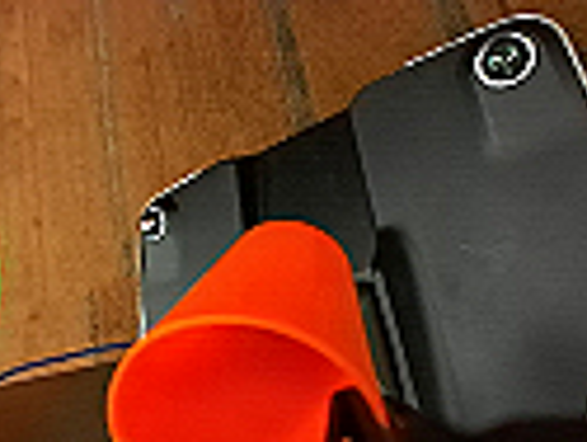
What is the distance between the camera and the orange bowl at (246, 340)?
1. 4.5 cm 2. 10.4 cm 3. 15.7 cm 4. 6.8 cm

3. 15.7 cm

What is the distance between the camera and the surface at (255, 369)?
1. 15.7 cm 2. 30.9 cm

1. 15.7 cm

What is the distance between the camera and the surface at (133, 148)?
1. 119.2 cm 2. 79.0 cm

1. 119.2 cm

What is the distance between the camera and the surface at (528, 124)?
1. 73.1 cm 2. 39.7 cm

2. 39.7 cm

